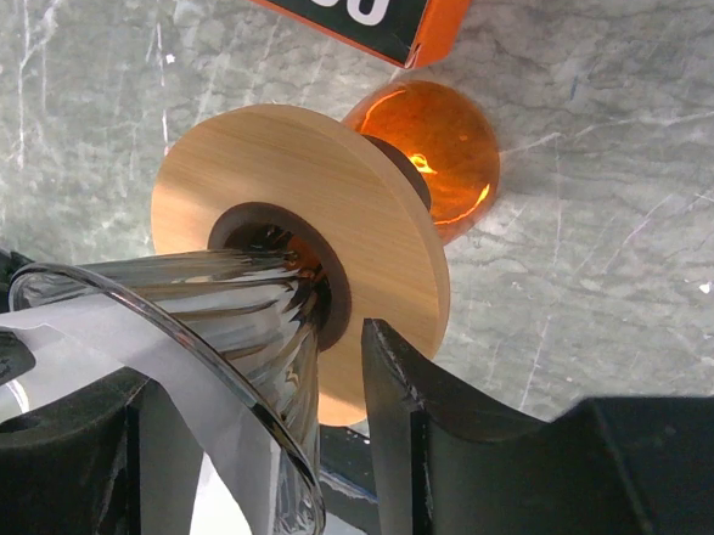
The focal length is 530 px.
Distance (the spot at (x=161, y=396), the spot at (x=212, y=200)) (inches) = 4.1
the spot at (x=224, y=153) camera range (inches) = 6.8
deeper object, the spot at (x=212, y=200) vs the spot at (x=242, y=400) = spot at (x=212, y=200)
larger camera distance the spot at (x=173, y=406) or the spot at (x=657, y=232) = spot at (x=657, y=232)
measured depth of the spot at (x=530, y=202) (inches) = 11.0
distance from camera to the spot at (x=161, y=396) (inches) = 3.7
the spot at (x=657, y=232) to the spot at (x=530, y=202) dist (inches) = 2.3
